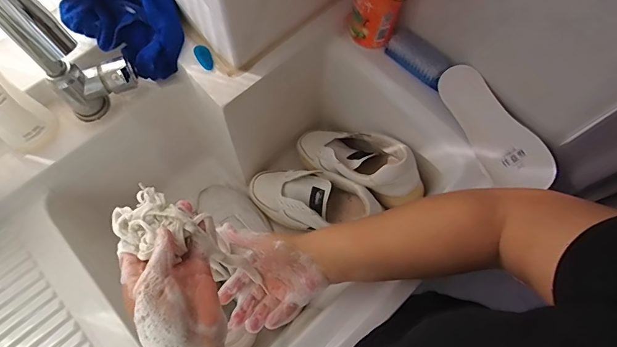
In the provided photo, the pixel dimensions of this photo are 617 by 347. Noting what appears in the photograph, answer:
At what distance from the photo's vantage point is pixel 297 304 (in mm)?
450

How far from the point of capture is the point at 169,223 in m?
0.363

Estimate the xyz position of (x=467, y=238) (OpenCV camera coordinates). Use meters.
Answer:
(0.150, 0.061, 0.368)

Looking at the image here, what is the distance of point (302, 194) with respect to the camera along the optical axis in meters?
0.607

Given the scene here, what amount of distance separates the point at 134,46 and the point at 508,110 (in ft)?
1.665

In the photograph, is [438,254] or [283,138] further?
[283,138]

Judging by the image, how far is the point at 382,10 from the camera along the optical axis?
0.507m

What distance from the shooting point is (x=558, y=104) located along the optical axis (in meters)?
0.453

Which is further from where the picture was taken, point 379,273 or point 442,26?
point 442,26

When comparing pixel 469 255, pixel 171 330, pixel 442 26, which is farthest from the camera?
pixel 442 26

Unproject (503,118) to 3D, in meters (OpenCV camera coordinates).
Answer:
(0.255, -0.071, 0.510)

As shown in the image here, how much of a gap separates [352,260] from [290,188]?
23.8 centimetres

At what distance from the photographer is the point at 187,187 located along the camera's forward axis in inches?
27.20

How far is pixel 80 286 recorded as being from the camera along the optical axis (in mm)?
472

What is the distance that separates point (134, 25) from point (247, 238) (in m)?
0.320

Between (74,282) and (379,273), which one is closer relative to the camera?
(379,273)

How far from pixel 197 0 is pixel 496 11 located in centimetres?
34.4

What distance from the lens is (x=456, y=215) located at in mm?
377

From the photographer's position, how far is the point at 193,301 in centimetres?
33.9

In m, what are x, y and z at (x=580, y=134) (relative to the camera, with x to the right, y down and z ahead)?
(0.319, -0.046, 0.457)

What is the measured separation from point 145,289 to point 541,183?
462 mm

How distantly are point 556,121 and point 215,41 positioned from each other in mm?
439

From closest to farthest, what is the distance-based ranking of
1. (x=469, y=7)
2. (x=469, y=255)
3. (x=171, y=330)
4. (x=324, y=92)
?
(x=171, y=330), (x=469, y=255), (x=469, y=7), (x=324, y=92)
